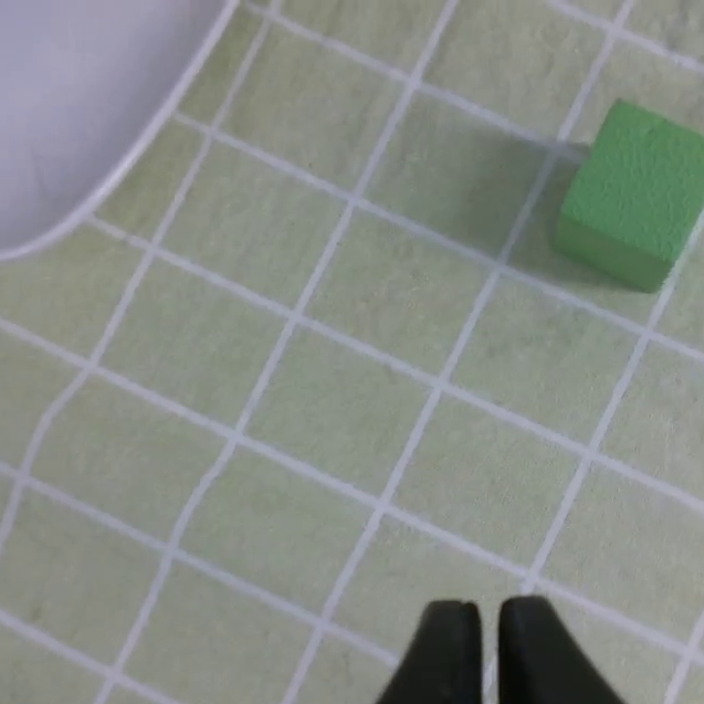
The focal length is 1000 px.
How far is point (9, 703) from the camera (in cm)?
29.4
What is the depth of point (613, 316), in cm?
29.7
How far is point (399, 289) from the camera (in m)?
0.301
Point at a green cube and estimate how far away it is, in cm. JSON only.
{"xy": [645, 180], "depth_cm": 26.4}
